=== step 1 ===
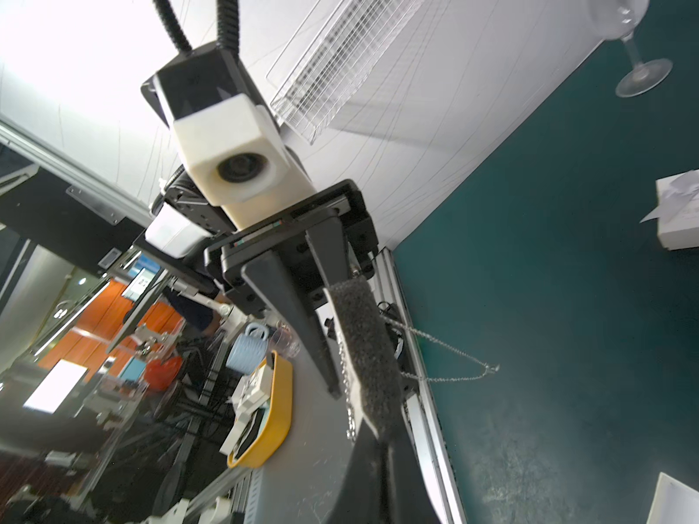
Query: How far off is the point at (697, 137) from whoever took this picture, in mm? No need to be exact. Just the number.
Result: 327
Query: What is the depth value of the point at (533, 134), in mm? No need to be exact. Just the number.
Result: 572
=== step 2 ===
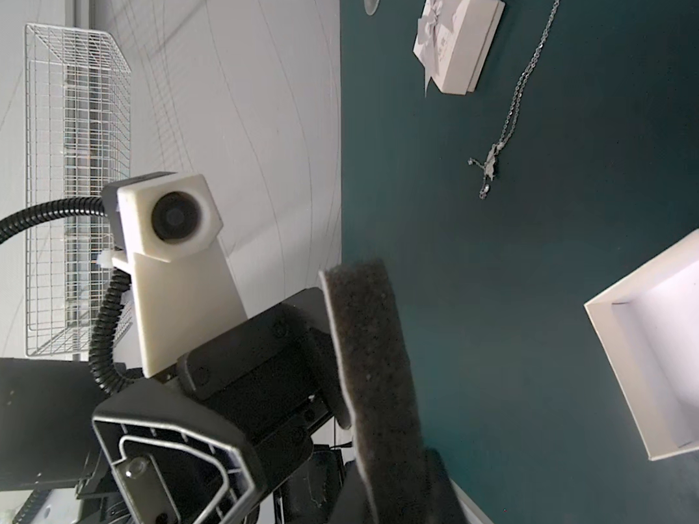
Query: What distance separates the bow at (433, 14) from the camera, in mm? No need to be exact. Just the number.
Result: 352
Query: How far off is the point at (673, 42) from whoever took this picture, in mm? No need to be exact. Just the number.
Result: 197
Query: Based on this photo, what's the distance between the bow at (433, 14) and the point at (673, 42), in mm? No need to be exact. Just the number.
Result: 201
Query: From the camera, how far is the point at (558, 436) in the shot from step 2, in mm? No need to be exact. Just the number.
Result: 286
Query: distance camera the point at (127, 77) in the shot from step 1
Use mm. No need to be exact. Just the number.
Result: 567
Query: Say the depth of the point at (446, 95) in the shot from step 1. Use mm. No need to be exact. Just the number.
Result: 596
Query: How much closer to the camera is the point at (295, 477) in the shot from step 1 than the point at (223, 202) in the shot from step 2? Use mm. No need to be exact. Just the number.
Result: 162
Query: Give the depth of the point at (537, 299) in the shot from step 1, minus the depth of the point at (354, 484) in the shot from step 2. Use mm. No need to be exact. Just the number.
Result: 299
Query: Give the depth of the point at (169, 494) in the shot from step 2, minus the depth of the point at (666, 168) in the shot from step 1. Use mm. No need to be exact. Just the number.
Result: -173
